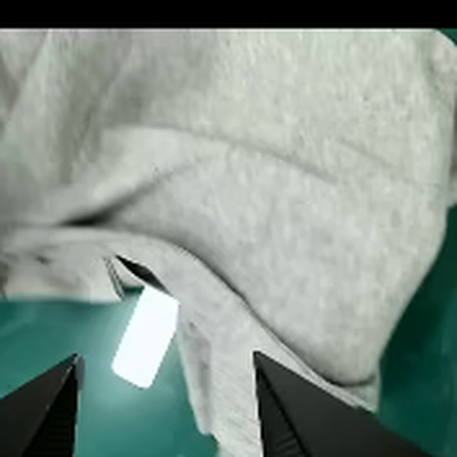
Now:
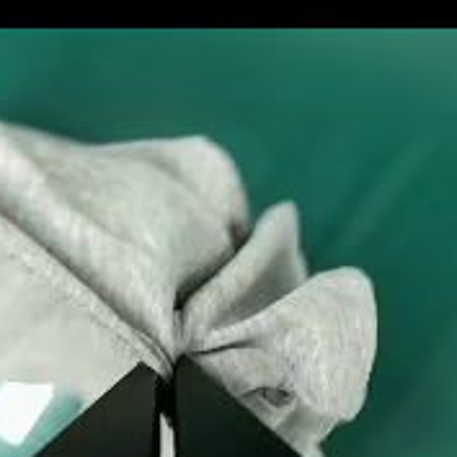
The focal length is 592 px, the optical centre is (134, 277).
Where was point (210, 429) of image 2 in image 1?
on the gripper
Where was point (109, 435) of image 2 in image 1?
on the gripper
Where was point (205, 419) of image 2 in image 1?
on the gripper
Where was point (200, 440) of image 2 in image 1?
on the gripper
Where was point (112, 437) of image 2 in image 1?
on the gripper
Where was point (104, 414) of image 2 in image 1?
on the gripper
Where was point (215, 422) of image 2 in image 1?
on the gripper
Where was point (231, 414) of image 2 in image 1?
on the gripper
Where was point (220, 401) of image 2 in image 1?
on the gripper
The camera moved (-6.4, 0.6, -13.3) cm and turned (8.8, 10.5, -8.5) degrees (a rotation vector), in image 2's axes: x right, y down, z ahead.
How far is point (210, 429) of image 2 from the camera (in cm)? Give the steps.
Same point in image 1: it moves with the camera, so can't triangulate
Estimated depth ≈ 11.6 cm
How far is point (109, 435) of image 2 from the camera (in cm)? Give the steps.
Same point in image 1: it moves with the camera, so can't triangulate
Estimated depth ≈ 11.4 cm
